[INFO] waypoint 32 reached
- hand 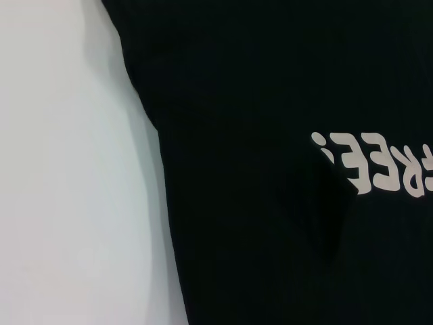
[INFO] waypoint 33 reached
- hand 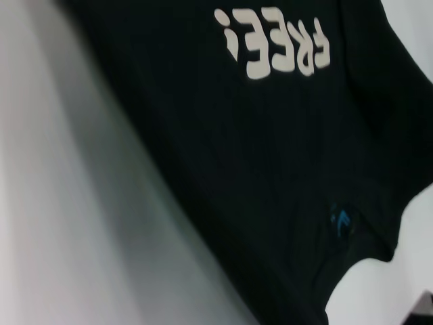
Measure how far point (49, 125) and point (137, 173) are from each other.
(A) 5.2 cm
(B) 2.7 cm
(A) 5.2 cm
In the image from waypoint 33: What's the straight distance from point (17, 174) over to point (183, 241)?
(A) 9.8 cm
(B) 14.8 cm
(A) 9.8 cm
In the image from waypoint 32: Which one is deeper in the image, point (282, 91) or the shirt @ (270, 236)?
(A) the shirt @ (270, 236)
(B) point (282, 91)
(B) point (282, 91)
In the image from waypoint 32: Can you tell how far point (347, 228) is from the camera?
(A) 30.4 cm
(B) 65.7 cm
(A) 30.4 cm
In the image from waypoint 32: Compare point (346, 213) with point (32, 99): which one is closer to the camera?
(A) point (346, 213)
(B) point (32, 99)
(B) point (32, 99)
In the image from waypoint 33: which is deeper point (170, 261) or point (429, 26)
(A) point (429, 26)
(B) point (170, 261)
(A) point (429, 26)
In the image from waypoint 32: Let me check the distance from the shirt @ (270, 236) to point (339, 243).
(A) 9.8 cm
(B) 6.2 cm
(B) 6.2 cm
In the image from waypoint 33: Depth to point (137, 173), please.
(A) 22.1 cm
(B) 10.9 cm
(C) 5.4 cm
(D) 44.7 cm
(A) 22.1 cm
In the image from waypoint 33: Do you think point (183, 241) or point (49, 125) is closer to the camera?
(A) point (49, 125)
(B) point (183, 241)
(A) point (49, 125)
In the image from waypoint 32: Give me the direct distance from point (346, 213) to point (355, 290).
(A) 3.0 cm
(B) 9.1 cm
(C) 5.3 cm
(C) 5.3 cm
